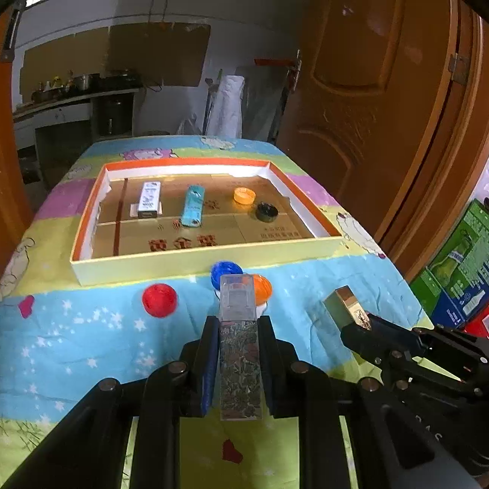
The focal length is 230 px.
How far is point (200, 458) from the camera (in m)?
0.11
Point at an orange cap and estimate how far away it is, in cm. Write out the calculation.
Location: (244, 195)
Opposite edges: (233, 194), (255, 198)
Apparent span = √((255 − 233)² + (198 − 194)²) = 22 px
Real span ≈ 3.2 cm
Depth = focal length × real span / apparent span = 230 × 3.2 / 22 = 33.5 cm
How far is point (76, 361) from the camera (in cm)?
13.6
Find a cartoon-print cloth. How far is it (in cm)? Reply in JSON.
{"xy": [84, 338], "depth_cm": 15.1}
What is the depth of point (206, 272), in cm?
22.7
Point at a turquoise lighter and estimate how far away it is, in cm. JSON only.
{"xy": [194, 206], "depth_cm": 27.6}
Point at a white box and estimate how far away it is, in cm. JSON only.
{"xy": [149, 198], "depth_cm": 27.2}
